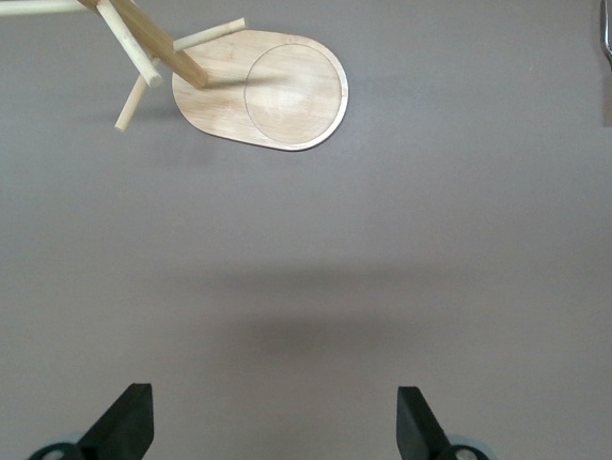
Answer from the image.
Let me know the depth of pixel [160, 423]. Tell me briefly.
Answer:
I'd estimate 57.9 cm.
From the camera, how far is pixel [220, 426]? Tell me briefly.
Answer:
Depth: 57.6 cm.
Distance of pixel [468, 43] from the lens? Tell me briefly.
Answer:
Depth: 50.4 cm.
Guess how far pixel [213, 407] is from the lens. Tell me briefly.
Answer:
The depth is 57.3 cm.
